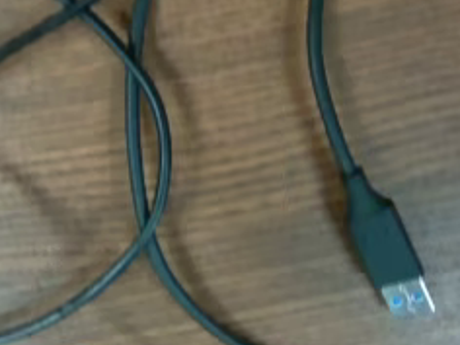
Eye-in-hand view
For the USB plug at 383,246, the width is 1.4 cm.
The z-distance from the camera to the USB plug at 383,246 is 18.0 cm.
